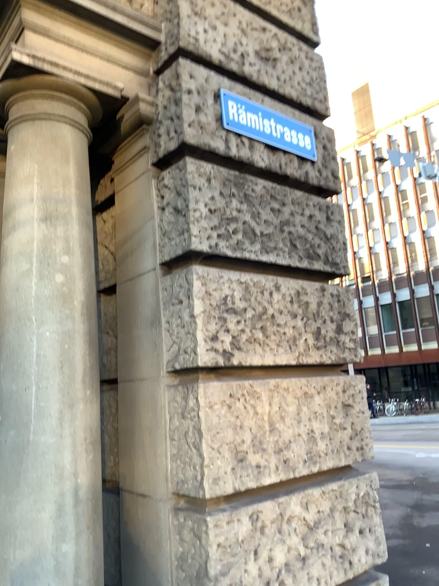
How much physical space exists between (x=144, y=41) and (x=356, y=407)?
2215mm

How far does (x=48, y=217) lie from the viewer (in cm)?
200

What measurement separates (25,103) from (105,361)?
1264 millimetres

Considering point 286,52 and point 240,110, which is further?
point 286,52

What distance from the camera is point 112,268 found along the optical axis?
2574mm

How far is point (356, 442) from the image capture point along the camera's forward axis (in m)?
2.56

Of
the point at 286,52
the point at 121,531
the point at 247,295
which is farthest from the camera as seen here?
the point at 286,52

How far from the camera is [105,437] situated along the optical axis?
2.49 m

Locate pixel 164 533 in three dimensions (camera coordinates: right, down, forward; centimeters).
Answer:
(-23, 104, 206)

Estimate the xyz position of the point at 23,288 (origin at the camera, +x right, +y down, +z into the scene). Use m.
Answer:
(-0.78, 0.01, 1.93)

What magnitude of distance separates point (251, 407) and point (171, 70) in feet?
5.40

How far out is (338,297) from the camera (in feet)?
8.84

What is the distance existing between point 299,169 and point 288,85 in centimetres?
53

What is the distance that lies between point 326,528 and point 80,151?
6.82 feet

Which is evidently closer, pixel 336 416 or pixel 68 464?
pixel 68 464

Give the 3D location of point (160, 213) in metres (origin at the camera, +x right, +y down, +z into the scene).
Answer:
(-0.28, -0.35, 2.30)

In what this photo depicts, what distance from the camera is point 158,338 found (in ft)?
7.21

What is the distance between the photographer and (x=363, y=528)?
8.00ft

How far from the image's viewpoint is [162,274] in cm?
226

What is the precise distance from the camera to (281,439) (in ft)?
7.25

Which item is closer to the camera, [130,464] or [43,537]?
[43,537]

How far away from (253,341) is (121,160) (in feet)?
3.97

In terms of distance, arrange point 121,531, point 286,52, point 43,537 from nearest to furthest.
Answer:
point 43,537 < point 121,531 < point 286,52
